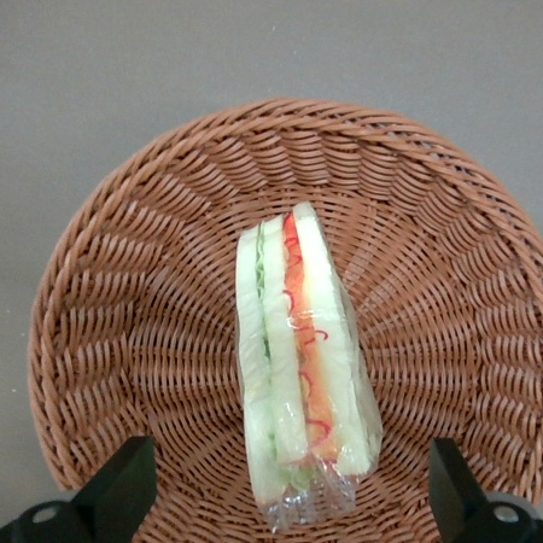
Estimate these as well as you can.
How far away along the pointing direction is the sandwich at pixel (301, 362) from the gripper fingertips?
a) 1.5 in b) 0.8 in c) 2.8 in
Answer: a
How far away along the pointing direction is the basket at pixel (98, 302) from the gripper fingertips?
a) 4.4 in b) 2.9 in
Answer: a
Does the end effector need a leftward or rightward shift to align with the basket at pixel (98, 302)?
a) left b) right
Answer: a
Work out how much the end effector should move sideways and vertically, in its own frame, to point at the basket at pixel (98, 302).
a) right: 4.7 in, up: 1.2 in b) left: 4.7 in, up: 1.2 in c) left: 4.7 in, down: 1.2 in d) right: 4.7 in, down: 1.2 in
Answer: b
